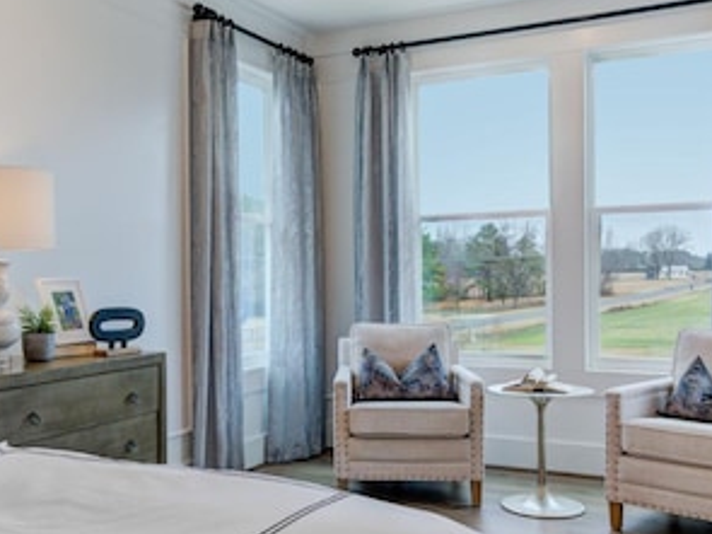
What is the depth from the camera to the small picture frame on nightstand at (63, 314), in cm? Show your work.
Edge pixels: (55, 278), (74, 344)
True size across the view ≈ 29.0 cm
Size in the image = √((74 - 55)² + (344 - 278)²) = 69 px
Focal length ≈ 830 px
Depth = focal length × true size / size in the image = 830 × 29.0 / 69 = 348.8 cm
